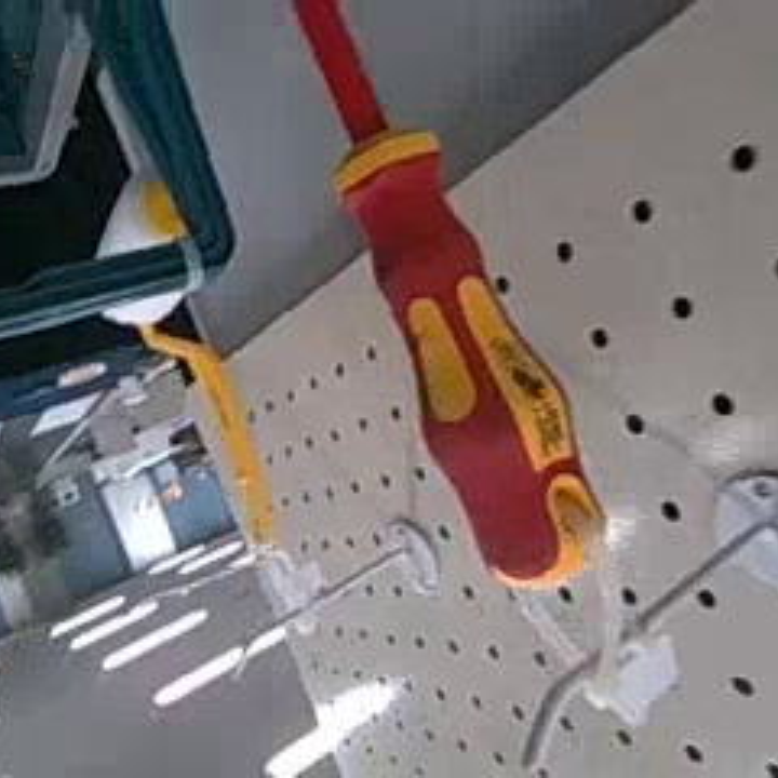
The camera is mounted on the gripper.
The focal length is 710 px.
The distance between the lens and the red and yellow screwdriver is 137 mm.
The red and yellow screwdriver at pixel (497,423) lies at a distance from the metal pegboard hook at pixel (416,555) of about 210 mm.
